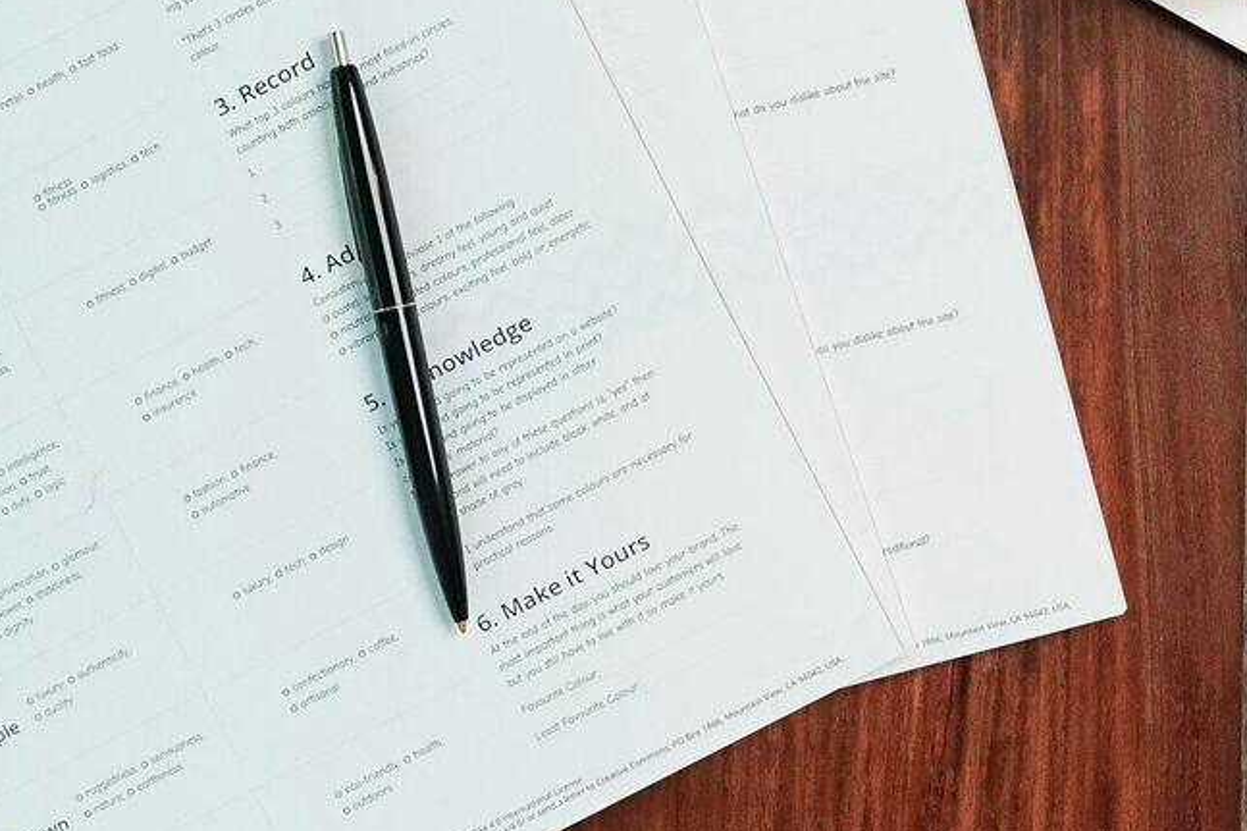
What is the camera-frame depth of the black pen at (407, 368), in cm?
50.5
